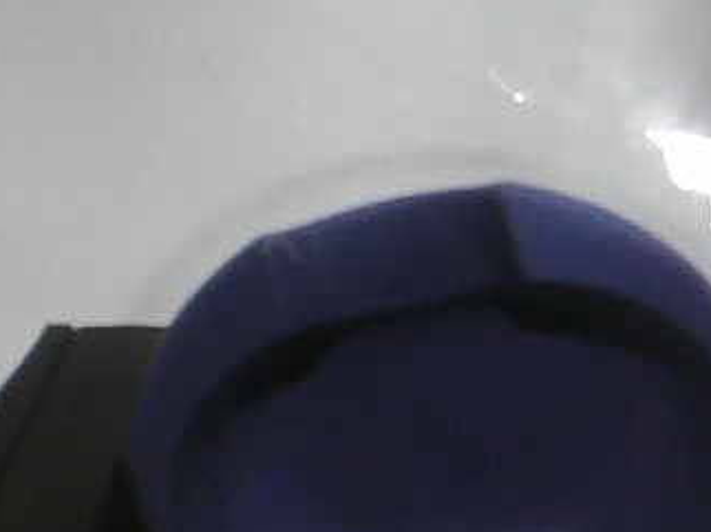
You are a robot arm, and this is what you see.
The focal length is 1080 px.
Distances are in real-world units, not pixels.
measured distance point (601, 274) to point (431, 497): 0.022m
point (235, 104) observed depth: 0.264m
point (601, 274) range from camera: 0.080m
distance from point (323, 1) to point (155, 360): 0.186m
extra depth of point (323, 1) over point (60, 418): 0.163m
distance camera to point (431, 497): 0.087m
point (511, 427) distance to camera: 0.086m
point (155, 360) observed depth: 0.087m
